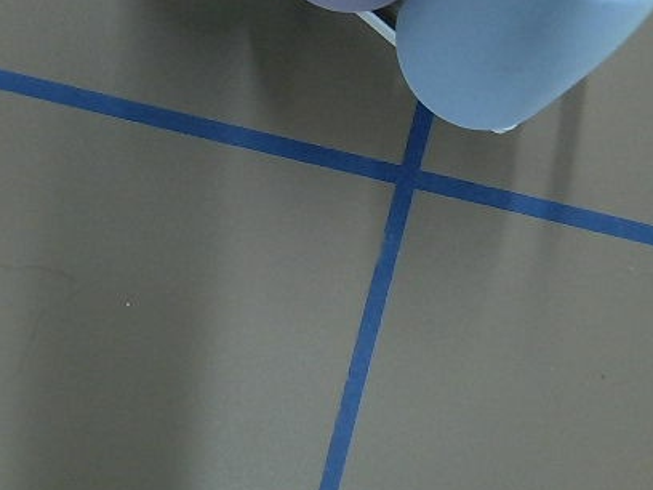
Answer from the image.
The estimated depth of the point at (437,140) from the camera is 38.6 cm.
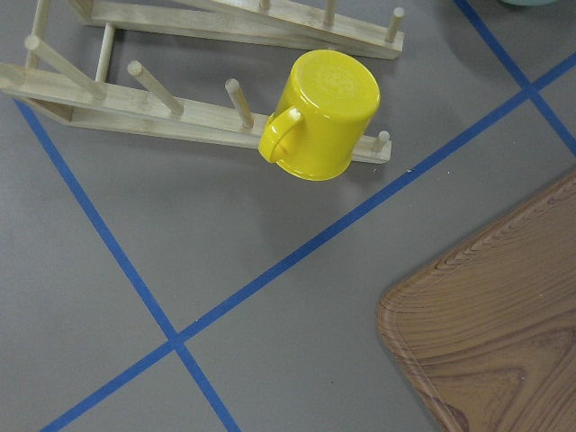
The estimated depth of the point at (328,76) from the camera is 28.6 cm.
